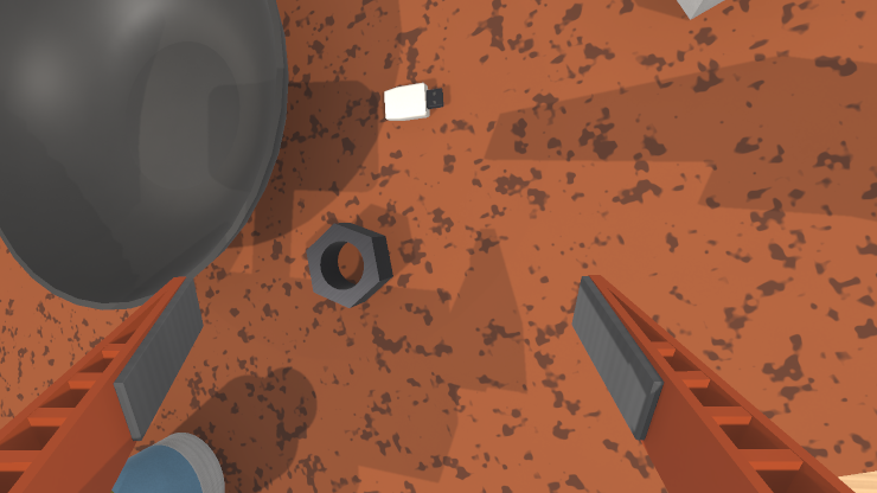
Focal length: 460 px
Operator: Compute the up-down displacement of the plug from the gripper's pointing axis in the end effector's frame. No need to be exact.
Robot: To line the gripper up with the plug in its own frame, it must move 0.03m up.
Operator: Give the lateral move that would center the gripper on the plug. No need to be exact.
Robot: The side offset from the fingertips to the plug works out to 0.01m right.
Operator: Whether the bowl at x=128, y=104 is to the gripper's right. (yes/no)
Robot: no
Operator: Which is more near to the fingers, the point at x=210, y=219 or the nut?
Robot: Checking the point at x=210, y=219 against the nut, the one nearer my gripper is the nut.
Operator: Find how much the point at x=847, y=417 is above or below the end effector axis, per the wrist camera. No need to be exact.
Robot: In the wrist camera image, the vertical offset of the point at x=847, y=417 from the gripper's pointing line is 0.05m down.
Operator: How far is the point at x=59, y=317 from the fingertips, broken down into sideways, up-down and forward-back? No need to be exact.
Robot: The arm brings its fingertips to the point at x=59, y=317 by translating the gripper 0.20m left, 0.11m down and 0.13m forward.
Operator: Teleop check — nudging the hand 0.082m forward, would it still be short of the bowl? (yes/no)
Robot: yes
